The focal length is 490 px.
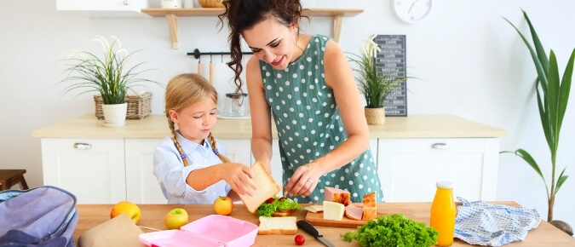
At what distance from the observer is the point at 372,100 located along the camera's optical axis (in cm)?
290

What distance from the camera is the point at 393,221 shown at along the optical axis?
1.23m

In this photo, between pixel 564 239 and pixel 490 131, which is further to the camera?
pixel 490 131

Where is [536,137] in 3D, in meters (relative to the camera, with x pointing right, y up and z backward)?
(1.67, -0.09, -3.30)

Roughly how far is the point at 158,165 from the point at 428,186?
1610 millimetres

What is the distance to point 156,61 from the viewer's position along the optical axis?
316 cm

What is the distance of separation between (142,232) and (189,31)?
205cm

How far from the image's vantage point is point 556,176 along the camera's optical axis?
3367mm

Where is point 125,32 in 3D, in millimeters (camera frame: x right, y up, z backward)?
(-1029, 577, -3123)

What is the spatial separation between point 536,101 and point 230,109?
79.4 inches

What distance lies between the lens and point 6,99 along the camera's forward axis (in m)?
3.17

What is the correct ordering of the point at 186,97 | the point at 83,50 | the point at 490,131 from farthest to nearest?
the point at 83,50 → the point at 490,131 → the point at 186,97

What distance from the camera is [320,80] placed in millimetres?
1766

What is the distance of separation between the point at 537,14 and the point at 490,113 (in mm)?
700

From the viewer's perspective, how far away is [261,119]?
188 cm

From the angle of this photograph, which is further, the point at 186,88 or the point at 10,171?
the point at 10,171

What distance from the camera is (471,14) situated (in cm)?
317

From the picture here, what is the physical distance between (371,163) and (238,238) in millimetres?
846

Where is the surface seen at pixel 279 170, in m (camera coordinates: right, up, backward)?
(-0.04, -0.26, -2.74)

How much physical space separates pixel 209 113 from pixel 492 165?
170 cm

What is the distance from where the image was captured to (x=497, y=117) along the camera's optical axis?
10.7 feet

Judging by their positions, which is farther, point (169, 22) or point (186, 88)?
point (169, 22)

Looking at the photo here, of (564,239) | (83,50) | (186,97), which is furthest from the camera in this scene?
(83,50)
